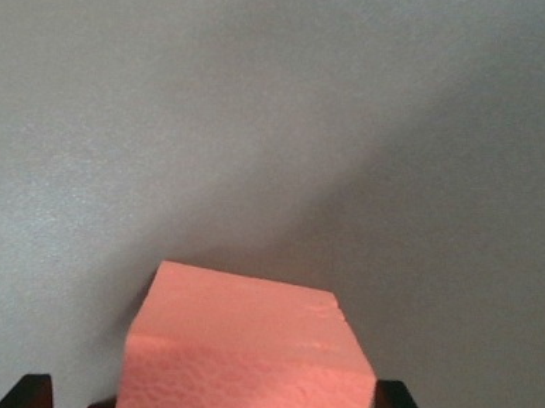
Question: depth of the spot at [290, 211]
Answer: I'd estimate 0.185 meters.

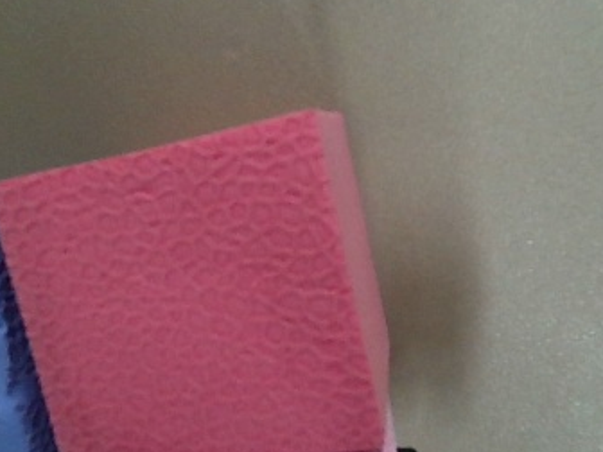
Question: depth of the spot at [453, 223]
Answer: I'd estimate 0.169 meters.

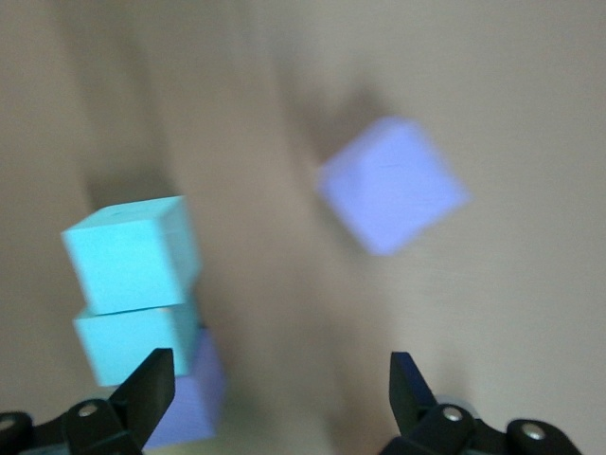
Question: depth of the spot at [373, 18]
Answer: I'd estimate 0.235 meters.

